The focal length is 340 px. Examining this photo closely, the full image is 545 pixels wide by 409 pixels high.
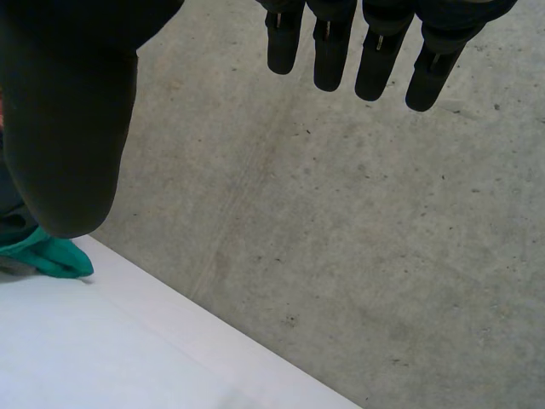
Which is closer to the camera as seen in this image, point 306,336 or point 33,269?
point 33,269

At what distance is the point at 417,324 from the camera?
60.0 centimetres

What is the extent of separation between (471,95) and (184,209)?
605 mm

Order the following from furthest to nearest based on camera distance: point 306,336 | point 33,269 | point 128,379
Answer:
point 306,336 > point 33,269 > point 128,379

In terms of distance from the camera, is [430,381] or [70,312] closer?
[70,312]

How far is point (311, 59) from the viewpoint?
0.684 meters

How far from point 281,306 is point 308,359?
0.367 ft

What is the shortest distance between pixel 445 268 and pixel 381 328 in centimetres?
15.8

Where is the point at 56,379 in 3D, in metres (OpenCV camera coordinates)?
(-0.233, 0.194, 0.363)

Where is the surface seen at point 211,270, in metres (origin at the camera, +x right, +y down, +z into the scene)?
(-0.123, 0.146, 0.714)

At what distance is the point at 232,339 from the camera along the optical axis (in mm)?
635

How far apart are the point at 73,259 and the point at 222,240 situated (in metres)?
0.276

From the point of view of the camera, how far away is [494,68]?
23.34 inches

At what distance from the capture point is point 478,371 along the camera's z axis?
1.871 ft

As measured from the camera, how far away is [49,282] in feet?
1.737

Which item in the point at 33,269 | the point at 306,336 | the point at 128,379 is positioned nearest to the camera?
the point at 128,379

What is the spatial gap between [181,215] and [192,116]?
0.221m

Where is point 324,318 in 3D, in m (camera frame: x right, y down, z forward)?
(0.106, 0.224, 0.645)

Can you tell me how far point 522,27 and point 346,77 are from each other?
309 mm

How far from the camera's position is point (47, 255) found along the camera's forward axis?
0.531 m

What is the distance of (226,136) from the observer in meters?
0.723

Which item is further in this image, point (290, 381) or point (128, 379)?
point (290, 381)

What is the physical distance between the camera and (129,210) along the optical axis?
0.777 metres
